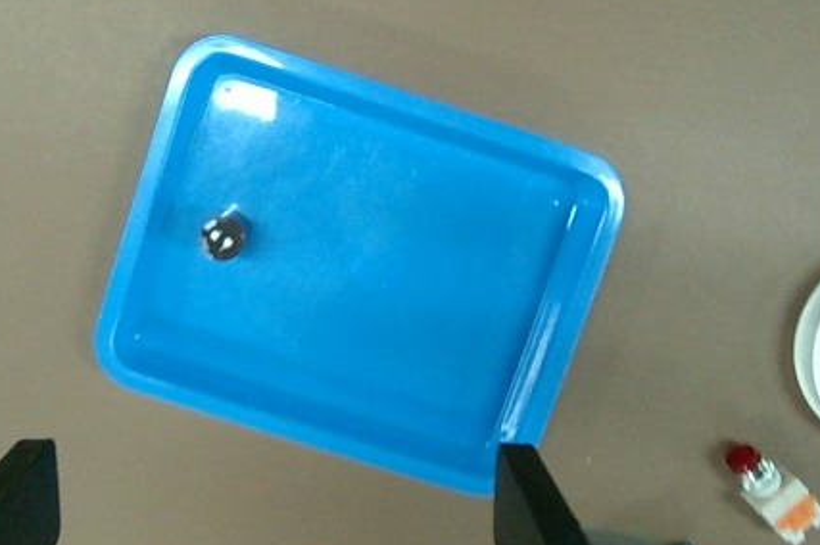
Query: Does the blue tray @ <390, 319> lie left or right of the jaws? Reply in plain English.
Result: Right for the blue tray @ <390, 319>.
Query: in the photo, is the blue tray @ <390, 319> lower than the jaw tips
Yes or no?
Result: No.
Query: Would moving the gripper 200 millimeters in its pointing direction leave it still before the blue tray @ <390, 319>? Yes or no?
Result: yes
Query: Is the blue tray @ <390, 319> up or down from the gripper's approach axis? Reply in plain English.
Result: The gripper should go down.
